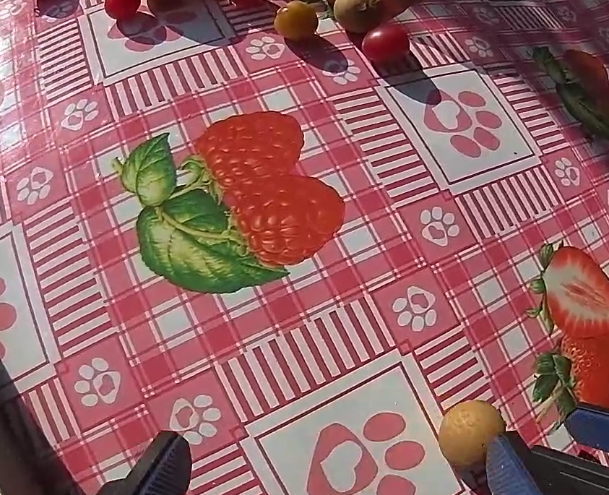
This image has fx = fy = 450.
distance from the surface at column 250, row 337 to the surface at column 402, row 144 is roughly 12 cm
The distance from the camera to the surface at column 308, row 197 is 19 cm.
Measured point to point, the surface at column 572, row 363 and the surface at column 316, row 97 are 18 cm apart.
The real-world distance between the surface at column 18, row 271 and the surface at column 308, row 197 is approximately 13 cm.
The nearer to the camera, of the surface at column 250, row 337 and the surface at column 402, row 144, is the surface at column 250, row 337.
